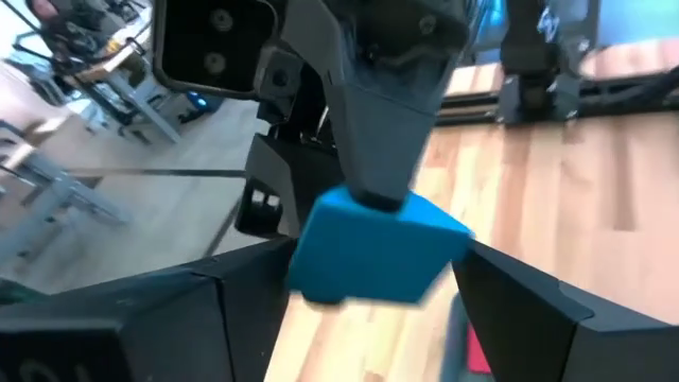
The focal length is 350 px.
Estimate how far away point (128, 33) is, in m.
2.97
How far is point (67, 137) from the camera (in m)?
4.73
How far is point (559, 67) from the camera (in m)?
0.52
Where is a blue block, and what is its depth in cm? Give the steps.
Location: (373, 255)
Endpoints: (299, 241), (463, 256)
Size in pixels = √((463 - 299)² + (256 - 241)²) = 165 px
Physical size ≈ 4.1 cm
Distance from the camera = focal length · physical size / size in pixels = 350 · 4.1 / 165 = 8.7 cm
